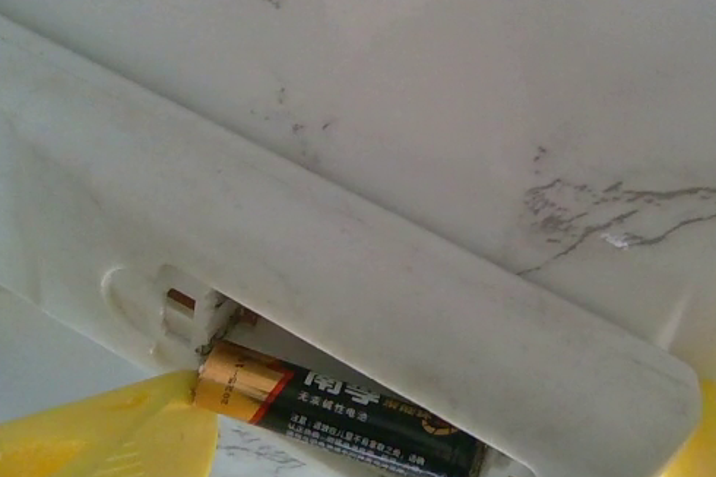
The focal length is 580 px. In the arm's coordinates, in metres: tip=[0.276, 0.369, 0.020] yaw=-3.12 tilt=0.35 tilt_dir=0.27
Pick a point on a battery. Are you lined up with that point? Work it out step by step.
Battery: pixel (386, 432)
Going straight down, the gripper lands at: (437, 407)
Offset right in the image ≈ -0.005 m
Offset up in the image ≈ 0.004 m
Image right, in the arm's axes = (cos(yaw), sin(yaw)) = (cos(-3.12), sin(-3.12)) = (-1.000, -0.022)
Image up, in the arm's axes = (-sin(yaw), cos(yaw)) = (0.022, -1.000)
Move = offset right × image right + offset up × image up = -0.005 × (-1.000, -0.022) + 0.004 × (0.022, -1.000) = (0.005, -0.004) m
Target = tip + move = (0.276, 0.369) + (0.005, -0.004) = (0.281, 0.365) m
Length of the move = √(0.005² + (-0.004)²) = 0.006 m
Lined up (within 0.02 m)? 0.006 < 0.02, so yes
